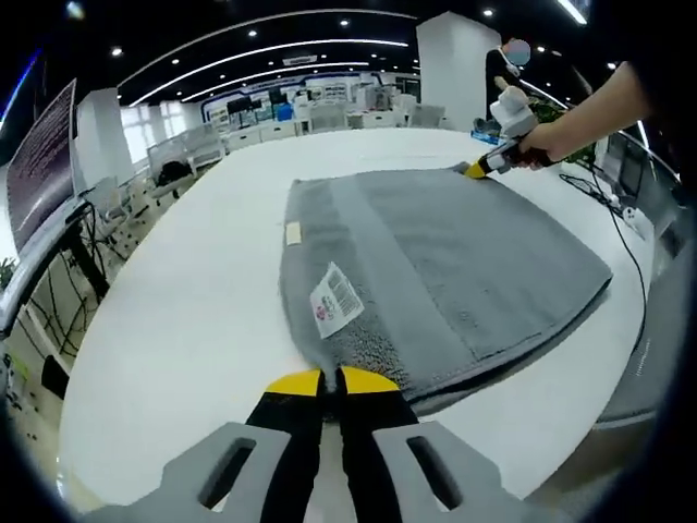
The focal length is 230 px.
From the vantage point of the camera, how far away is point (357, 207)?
267mm

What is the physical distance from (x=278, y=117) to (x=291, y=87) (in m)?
3.220

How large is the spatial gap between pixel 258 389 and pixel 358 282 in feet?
0.336

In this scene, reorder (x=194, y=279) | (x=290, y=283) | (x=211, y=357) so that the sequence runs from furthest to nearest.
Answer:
(x=194, y=279)
(x=290, y=283)
(x=211, y=357)

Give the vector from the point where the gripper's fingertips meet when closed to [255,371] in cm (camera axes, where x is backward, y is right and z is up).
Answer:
(-0.5, -5.3, -1.7)

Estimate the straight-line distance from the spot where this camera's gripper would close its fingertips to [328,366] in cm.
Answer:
0.9

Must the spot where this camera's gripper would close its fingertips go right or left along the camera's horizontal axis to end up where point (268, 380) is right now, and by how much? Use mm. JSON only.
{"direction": "left", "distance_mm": 42}

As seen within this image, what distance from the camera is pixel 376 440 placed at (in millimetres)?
54

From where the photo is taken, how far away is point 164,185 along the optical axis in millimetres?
1752

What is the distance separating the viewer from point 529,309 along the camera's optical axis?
0.420 feet

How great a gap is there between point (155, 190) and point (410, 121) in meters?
3.014

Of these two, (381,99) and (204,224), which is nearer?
(204,224)

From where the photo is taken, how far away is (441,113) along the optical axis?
2290mm

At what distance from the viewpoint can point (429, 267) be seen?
0.581ft

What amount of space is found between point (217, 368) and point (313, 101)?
11.594 ft

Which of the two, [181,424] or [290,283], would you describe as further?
[290,283]

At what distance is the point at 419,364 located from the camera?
0.115m

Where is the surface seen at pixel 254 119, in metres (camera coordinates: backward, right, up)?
(-4.542, -2.144, 3.566)

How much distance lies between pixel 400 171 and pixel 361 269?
284 millimetres

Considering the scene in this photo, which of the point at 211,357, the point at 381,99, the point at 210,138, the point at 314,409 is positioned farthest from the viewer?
the point at 381,99

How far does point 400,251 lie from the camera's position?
19.6cm

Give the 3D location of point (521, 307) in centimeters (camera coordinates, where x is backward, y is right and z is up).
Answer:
(-13.2, 13.3, -3.2)

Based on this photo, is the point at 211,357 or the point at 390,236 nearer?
the point at 211,357

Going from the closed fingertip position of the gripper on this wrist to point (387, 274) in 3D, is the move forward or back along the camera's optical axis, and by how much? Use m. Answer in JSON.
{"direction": "forward", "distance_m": 0.051}

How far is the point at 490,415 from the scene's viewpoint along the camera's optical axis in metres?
0.091

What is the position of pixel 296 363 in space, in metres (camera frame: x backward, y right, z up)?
(-0.132, -0.028, -0.061)

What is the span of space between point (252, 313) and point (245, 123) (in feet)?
19.924
